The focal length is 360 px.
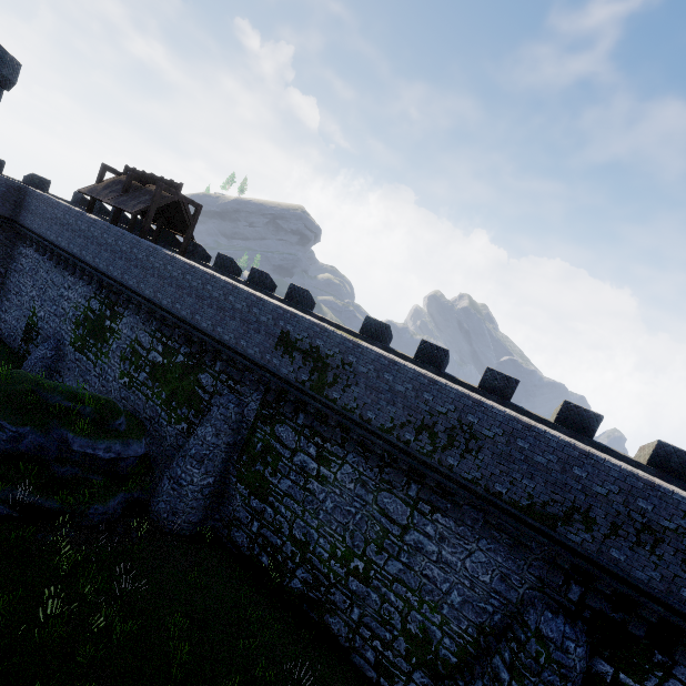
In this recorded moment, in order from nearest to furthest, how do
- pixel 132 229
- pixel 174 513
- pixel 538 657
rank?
pixel 538 657 < pixel 174 513 < pixel 132 229

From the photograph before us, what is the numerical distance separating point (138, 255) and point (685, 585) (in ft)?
78.8

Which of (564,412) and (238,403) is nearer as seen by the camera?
(564,412)

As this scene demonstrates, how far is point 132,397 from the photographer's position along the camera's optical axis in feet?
61.2

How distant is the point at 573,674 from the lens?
933 cm

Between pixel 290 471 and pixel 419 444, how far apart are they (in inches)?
219

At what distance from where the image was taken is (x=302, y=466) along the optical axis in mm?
14017

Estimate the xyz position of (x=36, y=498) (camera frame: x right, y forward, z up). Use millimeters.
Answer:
(-10773, 12336, -5477)

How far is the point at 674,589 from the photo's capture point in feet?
28.9

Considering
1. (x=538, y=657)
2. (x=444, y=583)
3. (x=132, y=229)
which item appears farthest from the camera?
(x=132, y=229)

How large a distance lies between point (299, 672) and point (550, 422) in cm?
1210

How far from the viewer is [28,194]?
2436 centimetres

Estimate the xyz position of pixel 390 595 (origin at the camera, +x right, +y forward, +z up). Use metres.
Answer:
(1.60, 12.17, -8.63)

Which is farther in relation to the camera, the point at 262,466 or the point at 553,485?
the point at 262,466

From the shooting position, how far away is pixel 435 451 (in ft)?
37.6

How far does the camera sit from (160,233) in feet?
78.7

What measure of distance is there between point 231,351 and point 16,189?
22.8 metres

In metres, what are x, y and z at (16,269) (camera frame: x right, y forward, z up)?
(-23.49, 25.20, 5.29)

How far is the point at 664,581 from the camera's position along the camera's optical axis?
8909 millimetres

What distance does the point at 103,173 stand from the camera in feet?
73.6

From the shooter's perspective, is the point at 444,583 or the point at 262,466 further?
the point at 262,466

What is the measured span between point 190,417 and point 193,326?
4.32 m

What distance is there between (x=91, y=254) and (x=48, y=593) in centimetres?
1714
